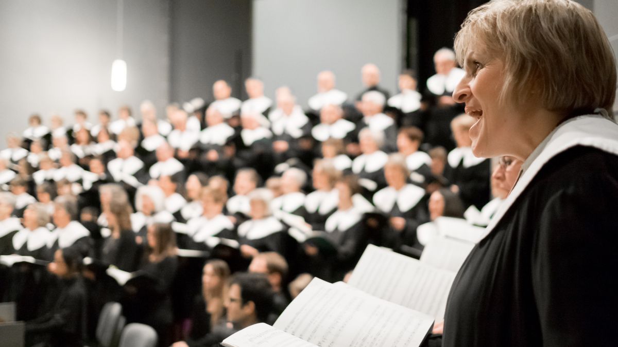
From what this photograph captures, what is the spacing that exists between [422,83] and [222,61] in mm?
3144

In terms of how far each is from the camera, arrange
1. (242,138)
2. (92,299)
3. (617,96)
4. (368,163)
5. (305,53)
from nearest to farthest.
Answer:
1. (617,96)
2. (92,299)
3. (368,163)
4. (242,138)
5. (305,53)

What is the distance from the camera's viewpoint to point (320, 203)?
5.54m

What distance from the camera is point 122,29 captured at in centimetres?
619

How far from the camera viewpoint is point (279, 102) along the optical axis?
7074 millimetres

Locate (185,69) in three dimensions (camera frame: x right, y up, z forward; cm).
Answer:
(-172, 145, 791)

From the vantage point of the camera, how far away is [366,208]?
16.3 feet

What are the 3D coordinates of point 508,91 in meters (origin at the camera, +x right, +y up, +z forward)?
(0.26, 0.11, 0.74)

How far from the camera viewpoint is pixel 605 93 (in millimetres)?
754

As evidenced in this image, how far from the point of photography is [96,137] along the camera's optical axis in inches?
240

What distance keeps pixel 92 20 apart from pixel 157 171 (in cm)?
184

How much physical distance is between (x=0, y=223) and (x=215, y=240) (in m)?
1.79

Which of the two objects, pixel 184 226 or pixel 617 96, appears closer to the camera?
pixel 617 96

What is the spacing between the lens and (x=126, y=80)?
21.1 feet

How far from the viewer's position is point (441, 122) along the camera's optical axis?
5566mm

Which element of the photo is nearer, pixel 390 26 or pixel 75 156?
pixel 75 156

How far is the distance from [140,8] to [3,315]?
4.19 m

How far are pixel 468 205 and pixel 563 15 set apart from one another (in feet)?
13.8

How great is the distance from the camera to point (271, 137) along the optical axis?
6.76m

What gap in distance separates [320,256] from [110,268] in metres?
1.90

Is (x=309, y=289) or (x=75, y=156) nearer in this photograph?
(x=309, y=289)

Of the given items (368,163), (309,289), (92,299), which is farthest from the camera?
(368,163)

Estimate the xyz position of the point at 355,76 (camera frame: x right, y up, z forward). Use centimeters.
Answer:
(60, 126, 742)
